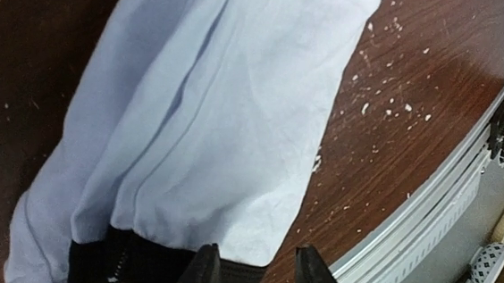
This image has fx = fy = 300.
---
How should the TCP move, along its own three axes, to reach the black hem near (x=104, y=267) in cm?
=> Left: 5.7 cm, down: 0.6 cm, back: 0.7 cm
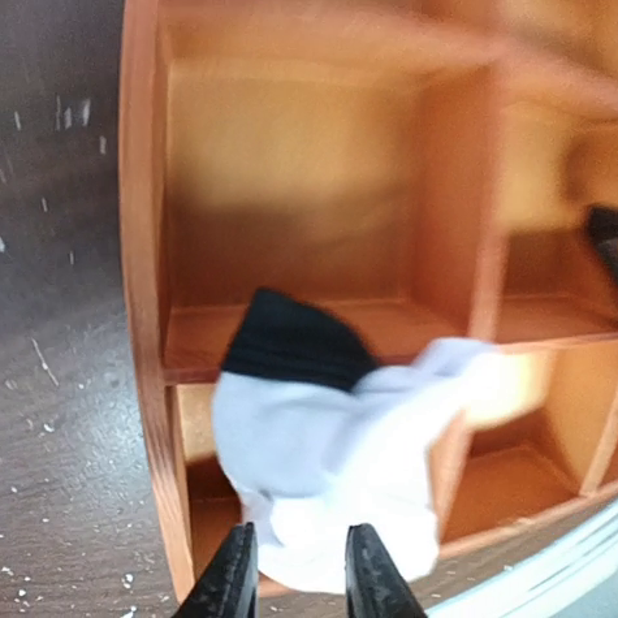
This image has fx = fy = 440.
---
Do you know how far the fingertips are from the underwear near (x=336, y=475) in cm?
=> Around 2.0 cm
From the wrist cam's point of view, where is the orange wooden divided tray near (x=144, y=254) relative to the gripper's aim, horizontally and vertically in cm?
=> Left: 3.3 cm, up: 6.2 cm
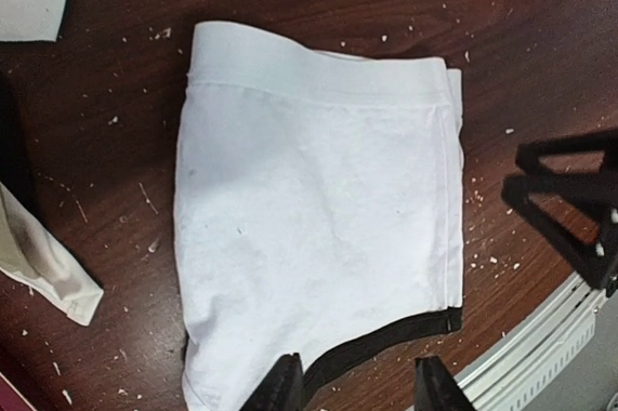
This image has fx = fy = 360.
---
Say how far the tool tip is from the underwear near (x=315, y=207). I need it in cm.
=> Around 10.8 cm
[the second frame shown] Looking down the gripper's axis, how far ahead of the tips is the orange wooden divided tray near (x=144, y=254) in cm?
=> Around 2.2 cm
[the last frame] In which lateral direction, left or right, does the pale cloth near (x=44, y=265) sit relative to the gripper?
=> Left
